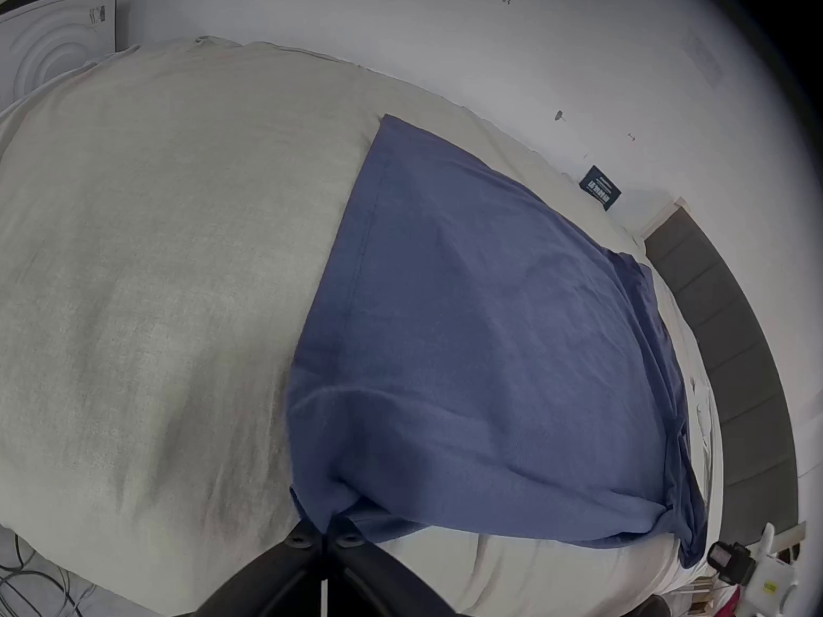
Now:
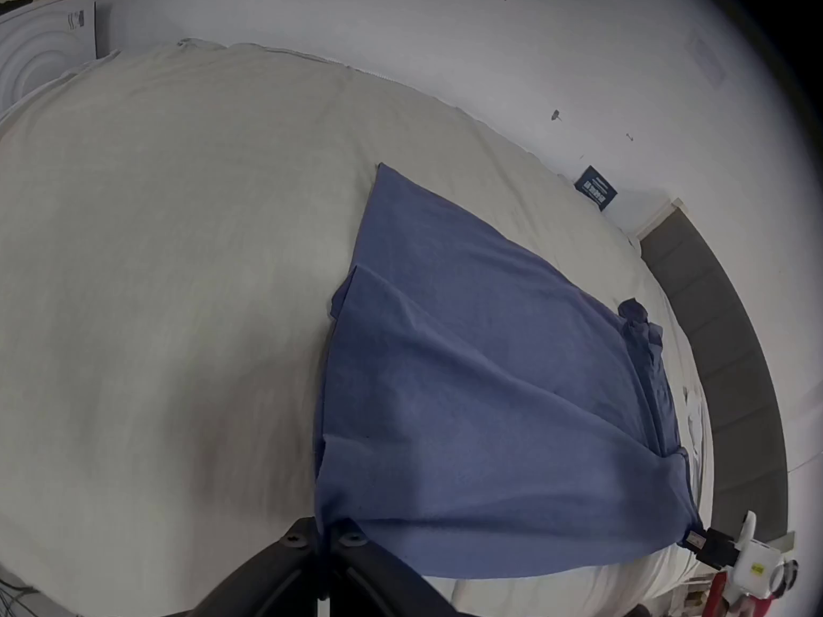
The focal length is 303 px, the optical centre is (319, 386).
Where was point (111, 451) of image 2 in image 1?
[107, 346]
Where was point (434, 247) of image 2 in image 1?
[437, 201]
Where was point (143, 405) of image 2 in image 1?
[146, 303]
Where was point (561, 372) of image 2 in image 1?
[568, 325]
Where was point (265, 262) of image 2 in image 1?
[276, 196]
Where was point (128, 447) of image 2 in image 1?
[125, 341]
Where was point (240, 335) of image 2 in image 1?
[249, 248]
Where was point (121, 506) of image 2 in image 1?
[107, 401]
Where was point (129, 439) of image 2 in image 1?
[127, 334]
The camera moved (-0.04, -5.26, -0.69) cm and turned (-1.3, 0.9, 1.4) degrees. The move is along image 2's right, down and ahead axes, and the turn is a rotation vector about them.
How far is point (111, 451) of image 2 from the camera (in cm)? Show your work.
Same point in image 1: (107, 346)
Lens distortion: too large to triangulate
Depth by eye ≈ 12.9 cm
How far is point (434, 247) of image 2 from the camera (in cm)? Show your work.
Same point in image 1: (437, 201)
Lens distortion: too large to triangulate
Depth by eye ≈ 22.2 cm
